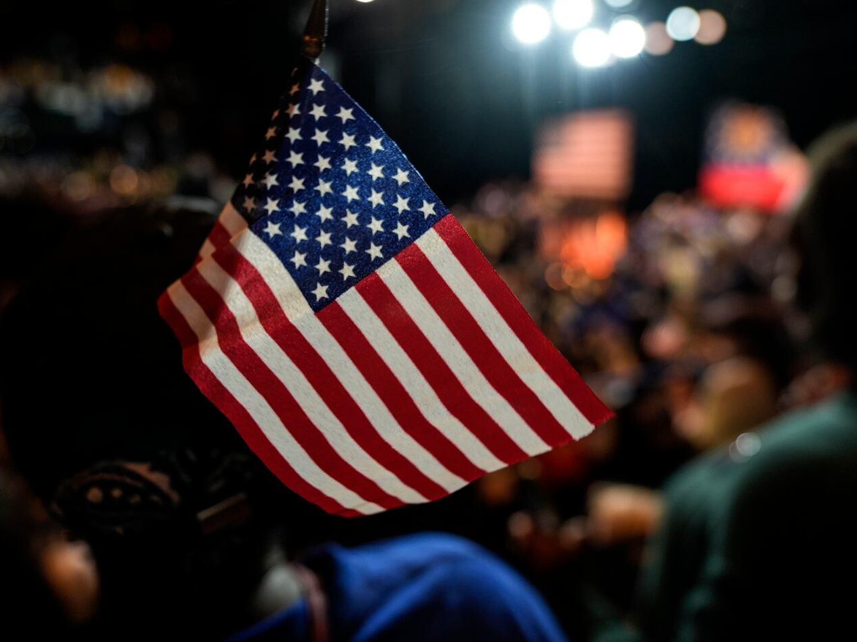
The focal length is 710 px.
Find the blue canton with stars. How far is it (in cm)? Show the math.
Location: (332, 190)
Opposite edges: (295, 70), (360, 278)
Apparent size = √((360 − 295)² + (278 − 70)²) = 218 px
True size ≈ 14.0 cm
Distance = focal length × true size / apparent size = 710 × 14.0 / 218 = 45.6 cm
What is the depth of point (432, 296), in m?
0.46
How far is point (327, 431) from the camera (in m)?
0.47
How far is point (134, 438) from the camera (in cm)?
46.9
